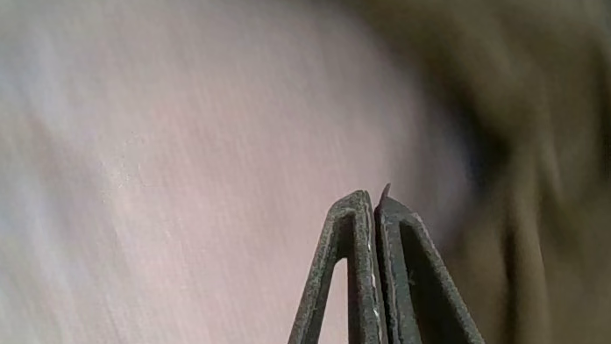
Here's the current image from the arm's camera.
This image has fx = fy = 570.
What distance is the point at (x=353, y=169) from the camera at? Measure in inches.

8.4 inches

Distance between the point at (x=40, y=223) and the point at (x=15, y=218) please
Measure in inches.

0.4 inches

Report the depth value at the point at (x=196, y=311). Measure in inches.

7.9 inches

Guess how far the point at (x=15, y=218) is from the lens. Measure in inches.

7.8 inches

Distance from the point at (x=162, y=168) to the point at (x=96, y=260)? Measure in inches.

1.6 inches

